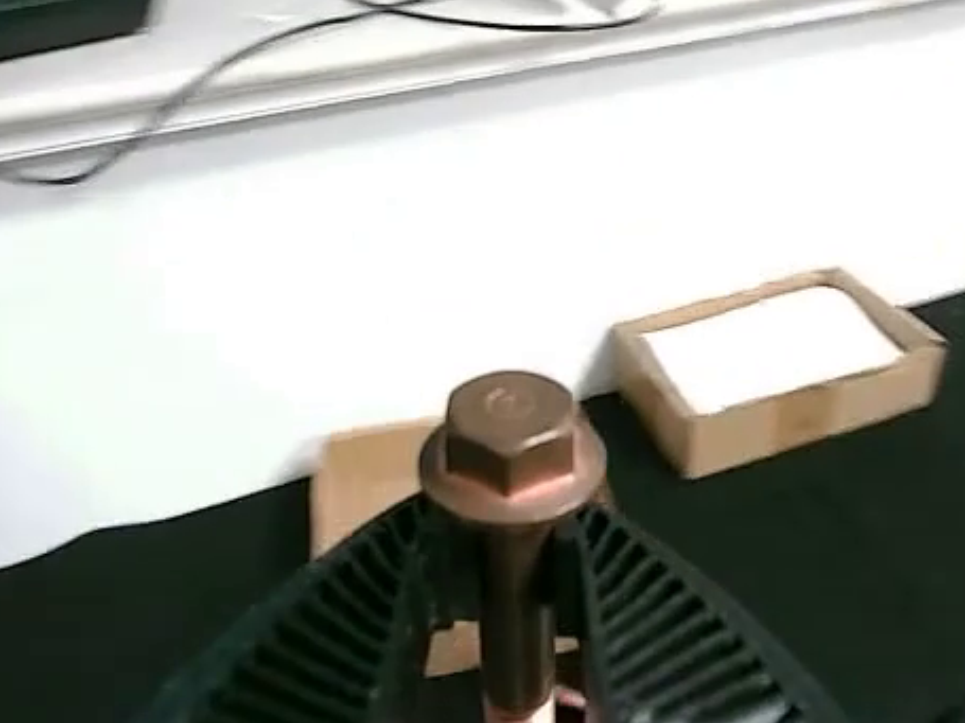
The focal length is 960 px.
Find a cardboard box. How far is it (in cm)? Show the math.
Position in the image: (770, 425)
Endpoints: (635, 407), (925, 326)
Apparent size = sqrt((925 - 635)^2 + (407 - 326)^2) = 301 px
True size ≈ 18.9 cm
Depth = focal length * true size / apparent size = 960 * 18.9 / 301 = 60.3 cm
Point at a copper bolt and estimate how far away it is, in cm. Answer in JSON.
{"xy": [512, 463], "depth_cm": 10.9}
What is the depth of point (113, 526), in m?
0.545
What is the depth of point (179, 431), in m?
0.533
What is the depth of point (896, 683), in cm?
45.8
